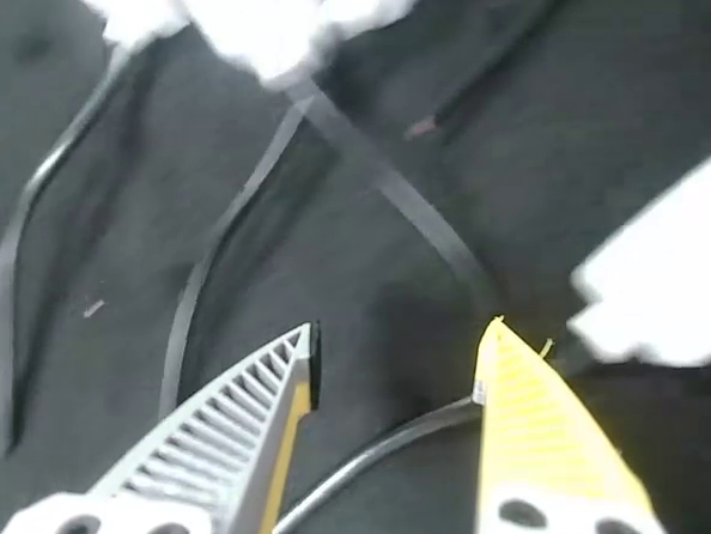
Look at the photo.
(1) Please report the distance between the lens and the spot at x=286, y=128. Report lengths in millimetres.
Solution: 161 millimetres
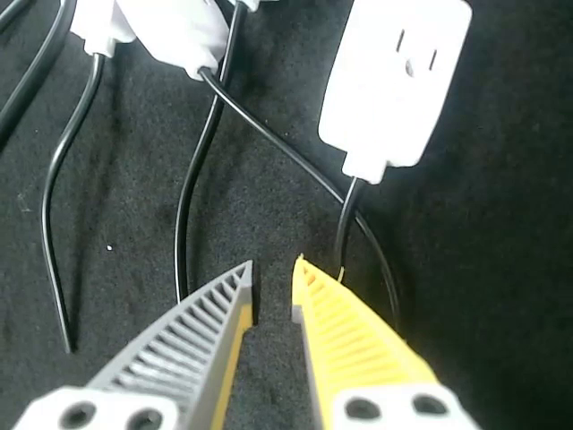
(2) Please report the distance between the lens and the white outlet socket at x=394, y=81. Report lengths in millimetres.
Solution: 117 millimetres
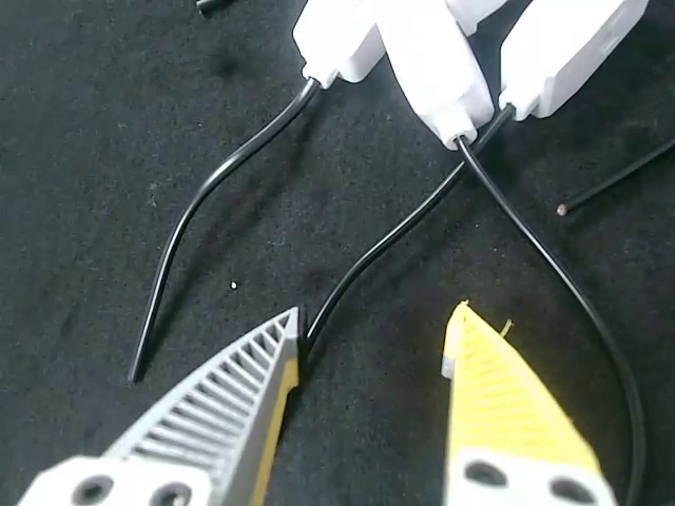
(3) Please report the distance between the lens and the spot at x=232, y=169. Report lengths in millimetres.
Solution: 178 millimetres
